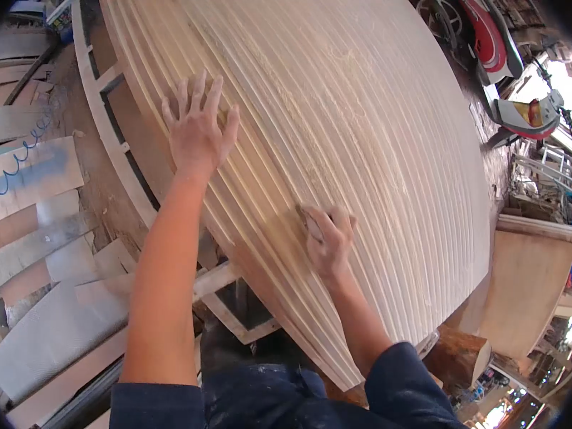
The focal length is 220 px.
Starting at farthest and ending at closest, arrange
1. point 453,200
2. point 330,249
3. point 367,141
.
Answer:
point 453,200 > point 367,141 > point 330,249

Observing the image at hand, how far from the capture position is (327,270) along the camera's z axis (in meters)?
0.35

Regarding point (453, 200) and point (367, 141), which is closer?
point (367, 141)

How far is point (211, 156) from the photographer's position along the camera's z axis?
29.9 centimetres

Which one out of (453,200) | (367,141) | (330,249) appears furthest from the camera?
(453,200)

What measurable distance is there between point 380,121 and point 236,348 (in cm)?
68.1

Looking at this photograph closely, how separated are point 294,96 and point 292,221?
0.721 ft

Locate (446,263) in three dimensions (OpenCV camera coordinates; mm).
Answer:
(463, 141, 498)

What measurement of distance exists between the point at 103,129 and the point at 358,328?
64.1 centimetres

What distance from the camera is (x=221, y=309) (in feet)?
1.52

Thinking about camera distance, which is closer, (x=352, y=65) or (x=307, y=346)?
(x=352, y=65)

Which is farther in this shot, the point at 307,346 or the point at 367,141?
the point at 307,346

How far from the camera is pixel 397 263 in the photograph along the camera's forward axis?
454mm

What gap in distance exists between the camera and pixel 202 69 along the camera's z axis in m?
0.29

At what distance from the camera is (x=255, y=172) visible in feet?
1.17

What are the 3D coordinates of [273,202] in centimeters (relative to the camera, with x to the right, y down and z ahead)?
(-2.2, -2.0, 37.3)

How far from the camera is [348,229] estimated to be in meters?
0.34

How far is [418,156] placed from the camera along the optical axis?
405mm

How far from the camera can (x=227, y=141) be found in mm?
314

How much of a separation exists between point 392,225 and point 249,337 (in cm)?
43.5

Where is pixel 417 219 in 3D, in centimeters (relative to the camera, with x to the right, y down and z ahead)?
(30.0, 1.0, 43.9)

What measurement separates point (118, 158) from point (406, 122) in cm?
60.5

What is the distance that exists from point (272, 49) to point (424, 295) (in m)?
0.69
